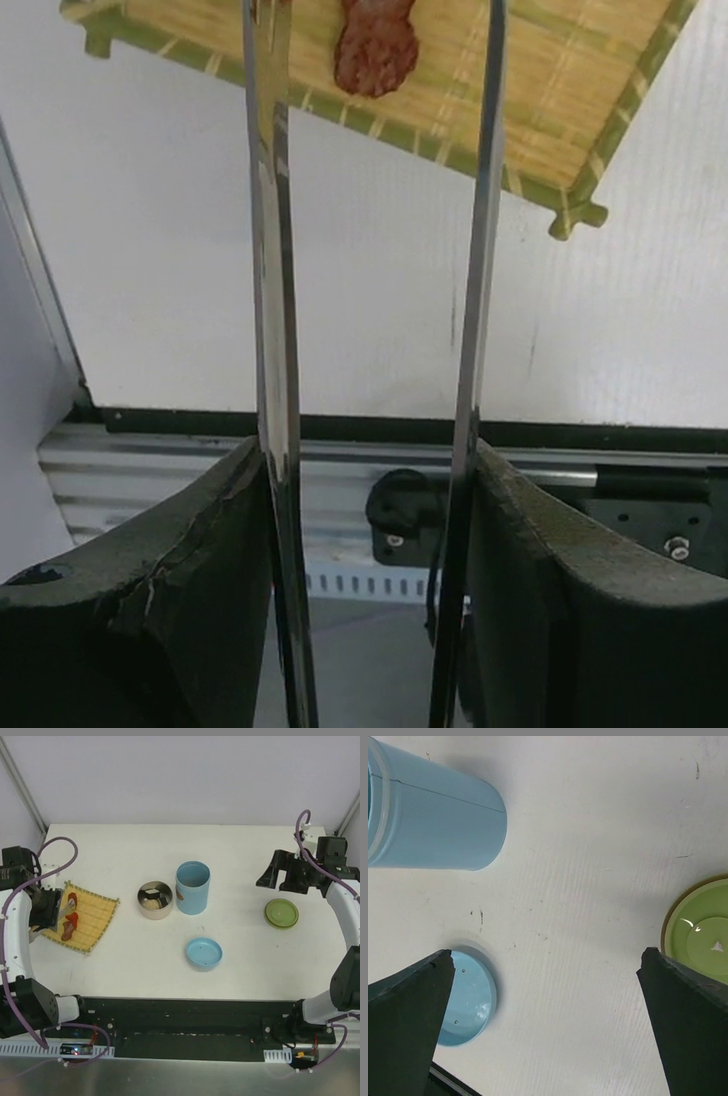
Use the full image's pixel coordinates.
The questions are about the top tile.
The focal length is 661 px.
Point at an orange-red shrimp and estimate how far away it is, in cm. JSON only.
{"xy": [376, 43], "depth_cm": 24.6}
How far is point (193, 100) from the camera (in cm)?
28.1
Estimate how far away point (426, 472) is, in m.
0.39
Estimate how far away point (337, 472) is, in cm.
39.4
